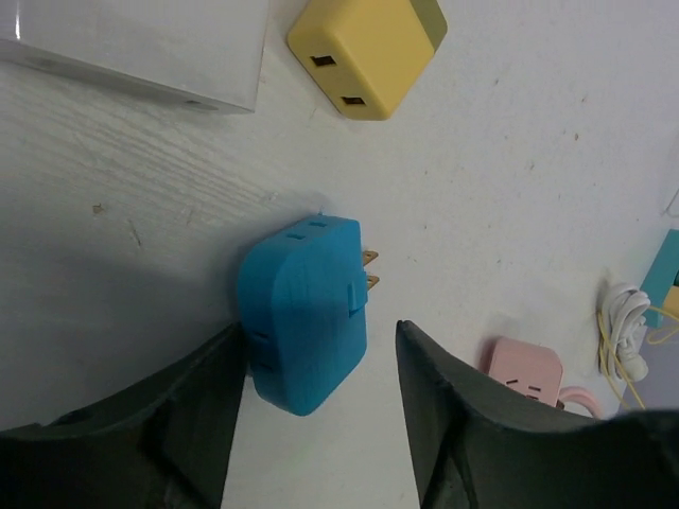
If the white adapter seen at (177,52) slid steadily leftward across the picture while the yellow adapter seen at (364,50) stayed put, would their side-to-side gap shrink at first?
no
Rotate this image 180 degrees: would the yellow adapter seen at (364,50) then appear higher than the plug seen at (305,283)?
no
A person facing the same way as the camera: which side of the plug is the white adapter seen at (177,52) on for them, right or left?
left
